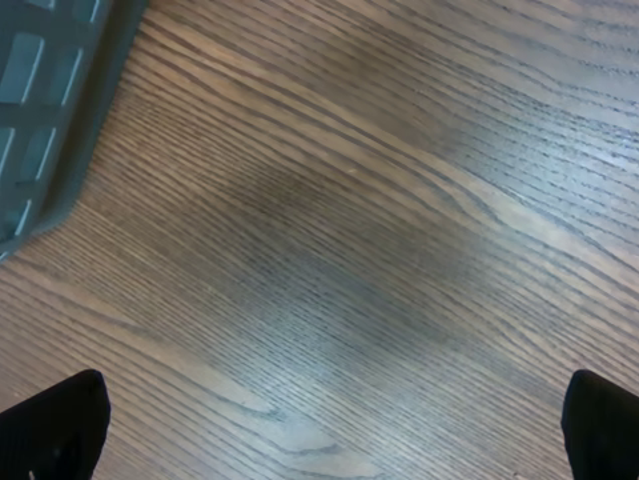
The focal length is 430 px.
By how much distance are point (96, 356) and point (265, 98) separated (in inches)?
7.49

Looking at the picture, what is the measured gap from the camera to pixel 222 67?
0.721 feet

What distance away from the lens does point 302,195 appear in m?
0.22

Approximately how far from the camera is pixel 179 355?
0.843 ft

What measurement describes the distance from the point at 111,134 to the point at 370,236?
0.15 meters

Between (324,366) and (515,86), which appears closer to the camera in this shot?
(515,86)

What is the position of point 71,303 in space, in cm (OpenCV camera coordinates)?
(-15.3, 3.9, 26.8)

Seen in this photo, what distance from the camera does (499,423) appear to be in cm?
21.9

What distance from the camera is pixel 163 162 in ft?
0.78

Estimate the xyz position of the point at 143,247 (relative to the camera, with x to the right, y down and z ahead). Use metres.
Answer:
(-0.101, 0.004, 0.249)

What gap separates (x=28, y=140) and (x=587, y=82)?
0.790 ft

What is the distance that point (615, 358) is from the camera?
0.658 feet

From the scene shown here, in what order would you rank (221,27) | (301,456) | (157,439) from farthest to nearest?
(157,439) → (301,456) → (221,27)

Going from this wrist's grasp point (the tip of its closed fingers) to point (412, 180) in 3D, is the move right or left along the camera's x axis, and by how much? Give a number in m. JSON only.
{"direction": "right", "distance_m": 0.043}

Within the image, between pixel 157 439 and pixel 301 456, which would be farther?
pixel 157 439

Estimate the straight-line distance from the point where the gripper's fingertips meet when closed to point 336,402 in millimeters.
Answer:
154

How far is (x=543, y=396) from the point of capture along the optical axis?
212mm

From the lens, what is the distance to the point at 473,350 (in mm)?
216

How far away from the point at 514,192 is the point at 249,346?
0.16 meters

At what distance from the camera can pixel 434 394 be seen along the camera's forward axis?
0.736ft

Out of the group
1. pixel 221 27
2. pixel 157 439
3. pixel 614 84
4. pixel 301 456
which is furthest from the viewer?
pixel 157 439

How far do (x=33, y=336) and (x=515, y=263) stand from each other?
0.960 feet

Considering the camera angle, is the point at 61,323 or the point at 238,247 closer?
the point at 238,247

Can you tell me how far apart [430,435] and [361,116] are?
0.558 feet

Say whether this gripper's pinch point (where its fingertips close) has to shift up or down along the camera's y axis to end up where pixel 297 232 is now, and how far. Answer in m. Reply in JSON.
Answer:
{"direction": "up", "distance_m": 0.038}

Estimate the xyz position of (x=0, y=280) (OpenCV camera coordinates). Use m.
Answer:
(-0.203, 0.026, 0.278)

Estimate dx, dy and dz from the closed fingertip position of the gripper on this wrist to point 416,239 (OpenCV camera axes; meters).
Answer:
(0.046, -0.034, 0.117)
